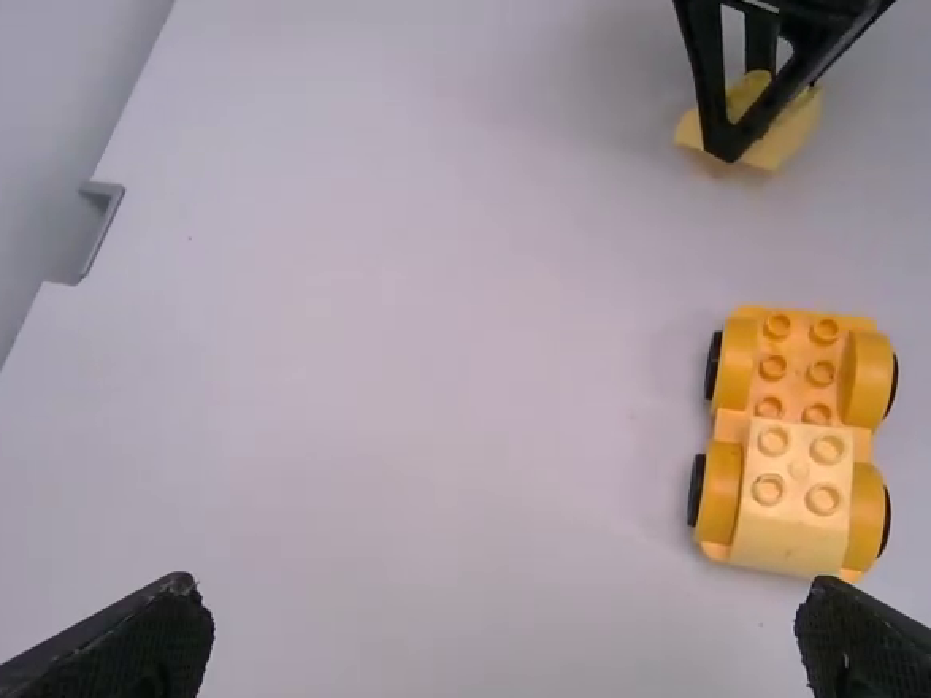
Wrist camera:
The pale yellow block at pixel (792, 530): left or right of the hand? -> right
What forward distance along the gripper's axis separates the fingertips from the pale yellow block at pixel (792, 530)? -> 8.4 cm
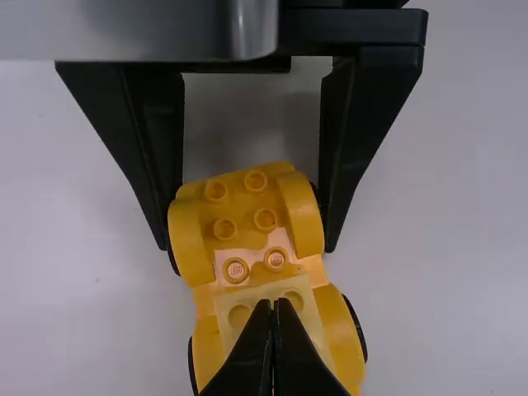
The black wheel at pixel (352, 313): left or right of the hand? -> right
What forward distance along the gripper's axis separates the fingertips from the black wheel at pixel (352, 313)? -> 1.6 cm
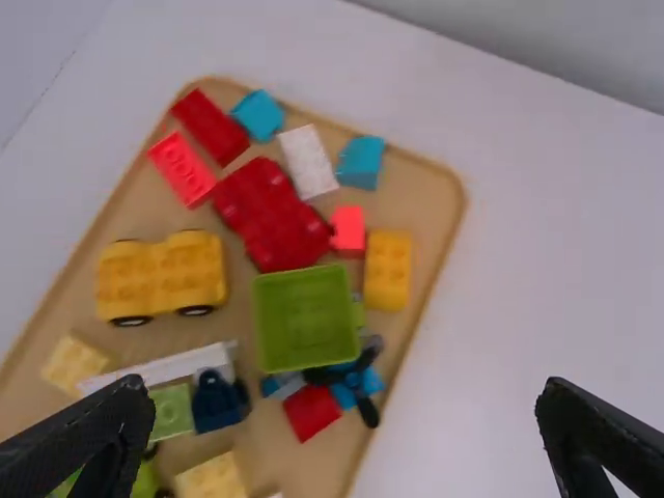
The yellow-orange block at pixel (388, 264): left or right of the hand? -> right
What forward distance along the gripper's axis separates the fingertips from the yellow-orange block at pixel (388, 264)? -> 19.7 cm
